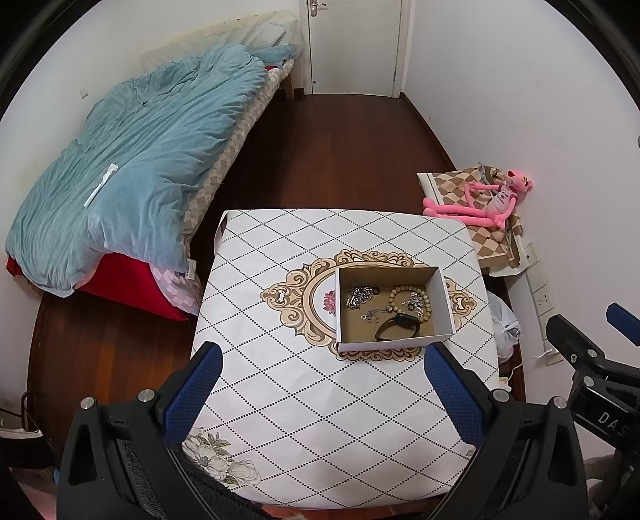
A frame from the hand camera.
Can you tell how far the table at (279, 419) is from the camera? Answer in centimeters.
Depth: 33.1 cm.

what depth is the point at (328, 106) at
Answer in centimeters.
The depth is 176.4 cm.

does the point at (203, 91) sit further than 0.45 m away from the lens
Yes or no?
Yes.

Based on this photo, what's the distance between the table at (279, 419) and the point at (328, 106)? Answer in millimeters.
Around 2187 mm, point to point.

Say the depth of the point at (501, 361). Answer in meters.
Looks like 0.689 m.

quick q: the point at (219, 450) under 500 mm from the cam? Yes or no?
Yes.

